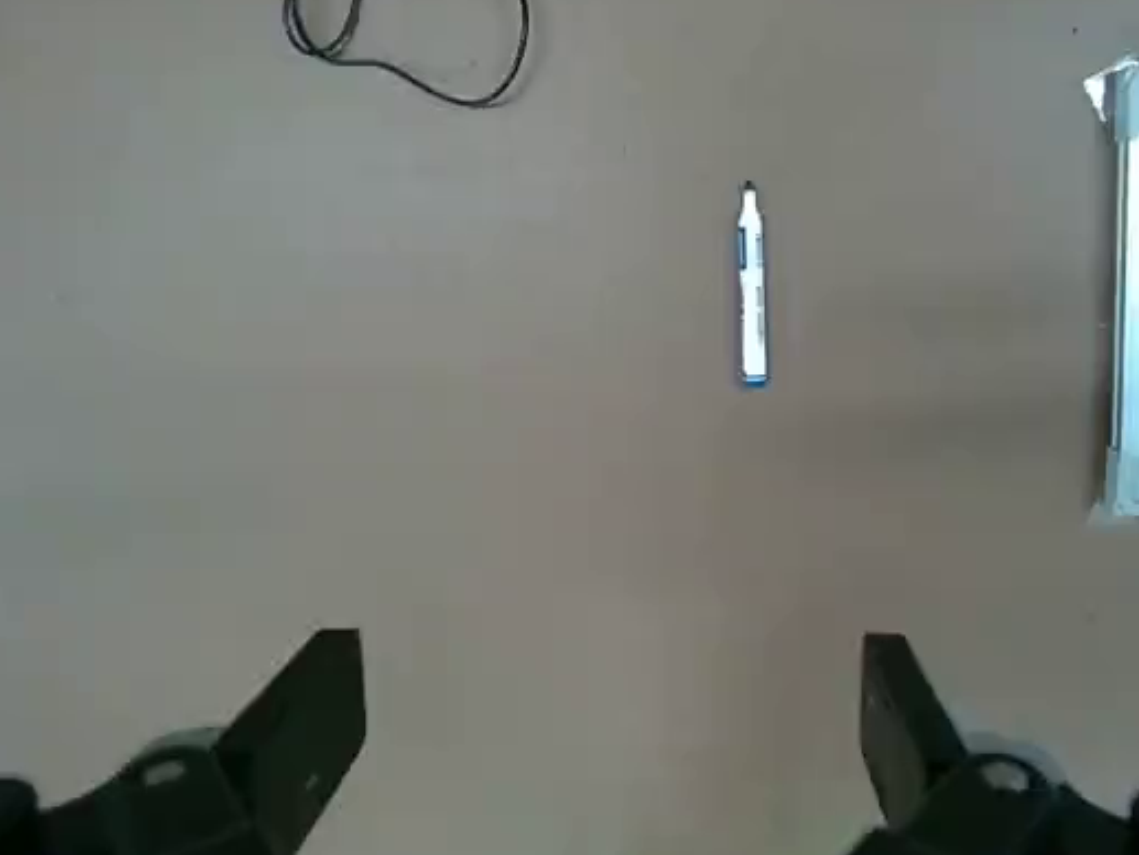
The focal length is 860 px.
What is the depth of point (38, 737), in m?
0.660
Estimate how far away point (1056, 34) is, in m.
0.541
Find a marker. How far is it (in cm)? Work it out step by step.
Location: (750, 219)
Opposite edges: (749, 183), (754, 386)
Apparent span = √((754 − 749)² + (386 − 183)²) = 203 px
Actual span ≈ 13.5 cm
Depth = focal length × actual span / apparent span = 860 × 13.5 / 203 = 57.2 cm
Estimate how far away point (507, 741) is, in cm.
63.9
